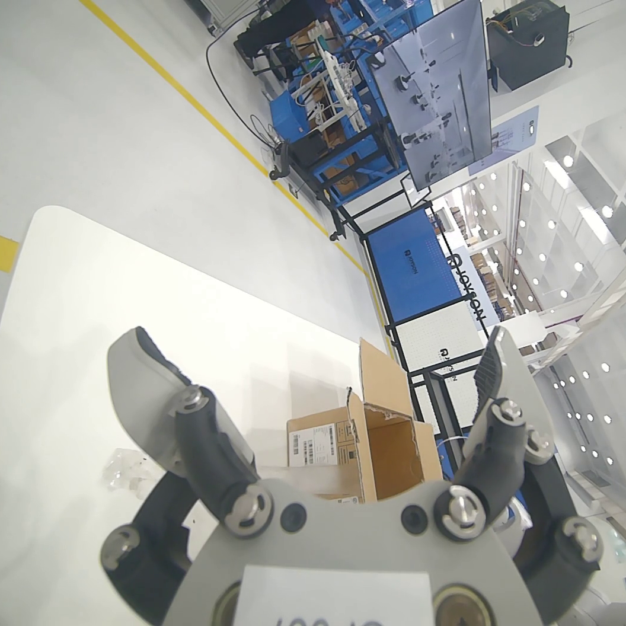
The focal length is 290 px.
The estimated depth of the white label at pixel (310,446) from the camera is 47.6 cm.
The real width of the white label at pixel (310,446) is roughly 5.9 cm.
